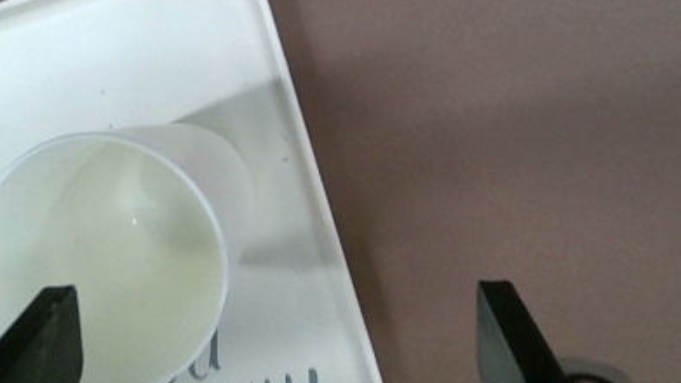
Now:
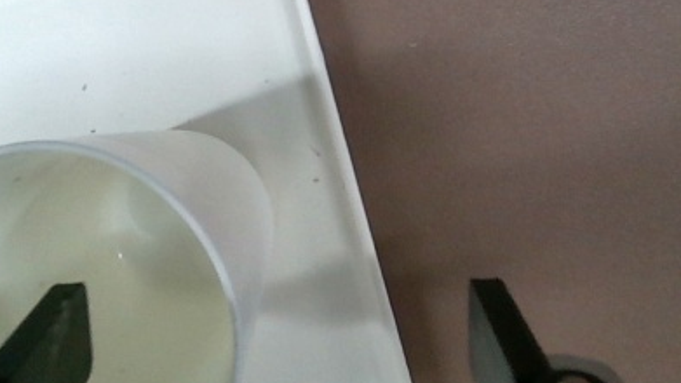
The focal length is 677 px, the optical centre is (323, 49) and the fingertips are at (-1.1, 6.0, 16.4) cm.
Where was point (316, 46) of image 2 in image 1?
[281, 56]
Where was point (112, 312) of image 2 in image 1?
[130, 264]
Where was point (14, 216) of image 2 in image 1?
[57, 193]
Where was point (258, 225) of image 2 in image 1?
[240, 193]
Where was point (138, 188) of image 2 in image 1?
[148, 168]
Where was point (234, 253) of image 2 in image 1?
[224, 216]
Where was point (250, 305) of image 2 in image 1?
[235, 257]
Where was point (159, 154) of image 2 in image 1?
[164, 141]
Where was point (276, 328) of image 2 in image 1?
[255, 273]
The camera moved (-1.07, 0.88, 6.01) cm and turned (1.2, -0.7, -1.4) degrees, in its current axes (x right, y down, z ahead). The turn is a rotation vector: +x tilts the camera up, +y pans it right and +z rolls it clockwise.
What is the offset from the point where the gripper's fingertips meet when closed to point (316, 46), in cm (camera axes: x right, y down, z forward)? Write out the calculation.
In image 1: (281, 56)
Lens distortion: small
With the camera's turn undone = (281, 56) rotated by (-1.2, 0.7, 1.4) degrees = (289, 69)
Shift in x = 289 - 316 = -27 px
Pixels from centre = 289 - 323 = -34 px
Depth = (focal length * move right - pixels from centre * move ahead) / shift = (677 * (-1.07) - (-34) * 6.01) / (-27) = (-724.39 - (-204.34)) / (-27) = -520.05 / (-27) = 19.3 cm
Right of the camera = (x - centre x) * depth / focal length = (316 - 323) * 19.3 / 677 = -0.2 cm
Down from the camera = (y - centre y) * depth / focal length = (46 - 49) * 19.3 / 677 = -0.1 cm
From the fingertips = (right, down, depth) - fingertips = (-0.2, -0.1, 19.3) - (-1.1, 6.0, 16.4) = (0.9, -6.1, 2.9) cm
If I closed now, would that point be between the fingertips? no
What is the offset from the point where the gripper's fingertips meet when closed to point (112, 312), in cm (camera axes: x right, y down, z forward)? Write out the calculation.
In image 1: (130, 264)
Lens distortion: small
With the camera's turn undone = (130, 264) rotated by (-1.2, 0.7, 1.4) degrees = (132, 274)
Shift in y = 274 - 312 = -38 px
Pixels from centre = 274 - 49 = 225 px
Depth = (focal length * move down - pixels from centre * move ahead) / shift = (677 * 0.88 - 225 * 6.01) / (-38) = (595.76 - 1352.25) / (-38) = -756.49 / (-38) = 19.9 cm
Right of the camera = (x - centre x) * depth / focal length = (112 - 323) * 19.9 / 677 = -6.2 cm
Down from the camera = (y - centre y) * depth / focal length = (312 - 49) * 19.9 / 677 = 7.7 cm
From the fingertips = (right, down, depth) - fingertips = (-6.2, 7.7, 19.9) - (-1.1, 6.0, 16.4) = (-5.1, 1.7, 3.5) cm
If I closed now, would that point be between the fingertips? no
